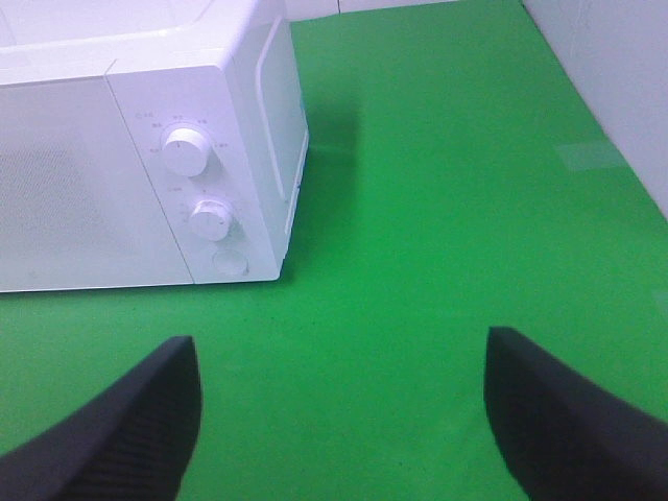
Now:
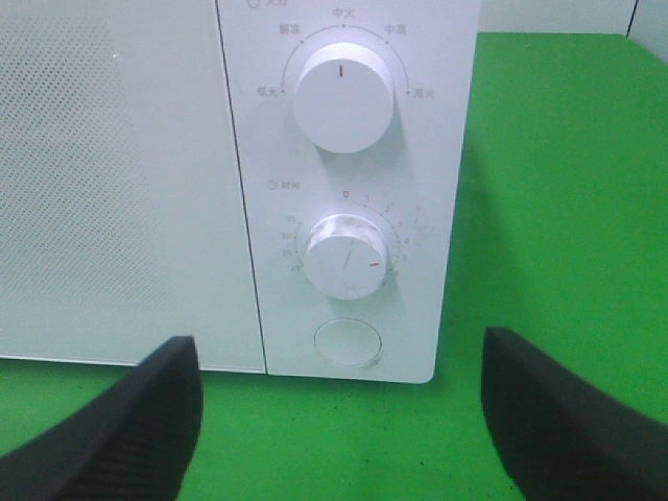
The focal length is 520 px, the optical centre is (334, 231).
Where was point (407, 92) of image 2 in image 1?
[216, 145]
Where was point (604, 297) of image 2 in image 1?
[407, 223]
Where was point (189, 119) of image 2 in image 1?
[123, 164]
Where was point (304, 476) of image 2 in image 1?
[213, 329]
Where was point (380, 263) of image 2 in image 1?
[224, 222]
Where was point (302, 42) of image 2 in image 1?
[164, 129]
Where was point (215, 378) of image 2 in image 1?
[169, 288]
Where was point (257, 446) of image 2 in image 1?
[191, 318]
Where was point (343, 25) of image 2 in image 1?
[179, 122]
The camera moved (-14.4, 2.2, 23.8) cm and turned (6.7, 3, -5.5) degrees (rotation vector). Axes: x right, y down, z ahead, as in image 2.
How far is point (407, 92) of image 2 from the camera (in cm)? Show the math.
In image 1: (216, 145)
Lens distortion: small
Without the rotation = (216, 145) rotated by (-6.7, -3, 5.5) degrees = (195, 194)
Disparity in x = 195 − 407 = -212 px
Pixels from centre = 195 − 334 = -139 px
Depth = (focal length × move right − pixels from centre × move ahead) / disparity = (520 × (-14.4) − (-139) × 23.8) / (-212) = (-7488 − (-3308.2)) / (-212) = -4179.8 / (-212) = 19.7 cm
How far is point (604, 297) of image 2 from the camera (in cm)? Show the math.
In image 1: (407, 223)
Lens distortion: small
Without the rotation = (407, 223) rotated by (-6.7, -3, 5.5) degrees = (377, 290)
Disparity in x = 377 − 604 = -227 px
Pixels from centre = 377 − 334 = 43 px
Depth = (focal length × move right − pixels from centre × move ahead) / disparity = (520 × (-14.4) − 43 × 23.8) / (-227) = (-7488 − 1023.4) / (-227) = -8511.4 / (-227) = 37.5 cm
